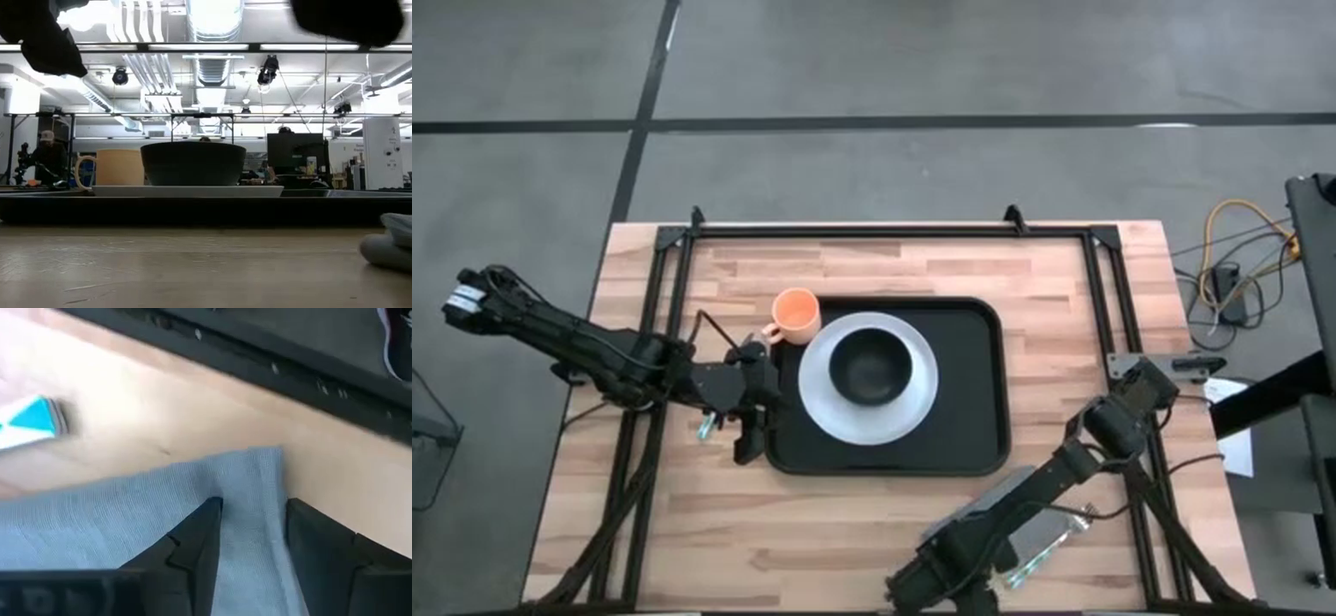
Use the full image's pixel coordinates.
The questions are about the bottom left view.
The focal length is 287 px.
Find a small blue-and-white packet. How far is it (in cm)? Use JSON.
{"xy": [5, 431], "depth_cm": 10.8}
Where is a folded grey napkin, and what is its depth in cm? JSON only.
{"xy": [128, 514], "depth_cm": 11.0}
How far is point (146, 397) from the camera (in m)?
0.11
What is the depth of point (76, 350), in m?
0.11
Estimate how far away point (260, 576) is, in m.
0.11
